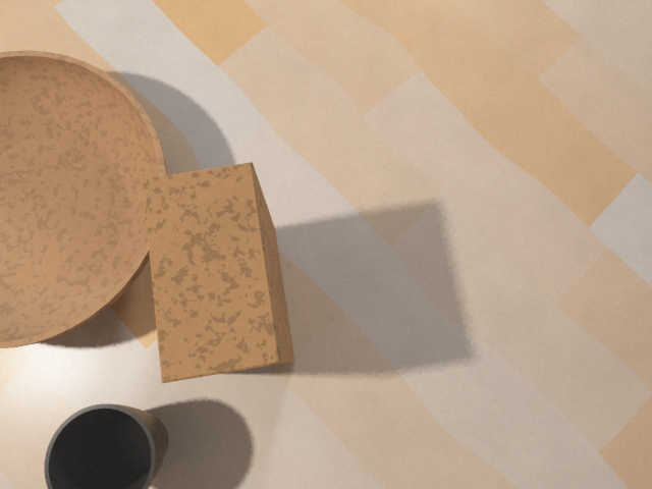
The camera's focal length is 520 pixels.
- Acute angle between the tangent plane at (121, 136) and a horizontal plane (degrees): 38
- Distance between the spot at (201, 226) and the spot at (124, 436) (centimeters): 15.7
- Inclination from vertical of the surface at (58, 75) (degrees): 25
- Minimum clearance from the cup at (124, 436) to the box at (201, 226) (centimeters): 3.1
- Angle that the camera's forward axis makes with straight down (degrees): 12
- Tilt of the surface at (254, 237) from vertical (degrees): 90
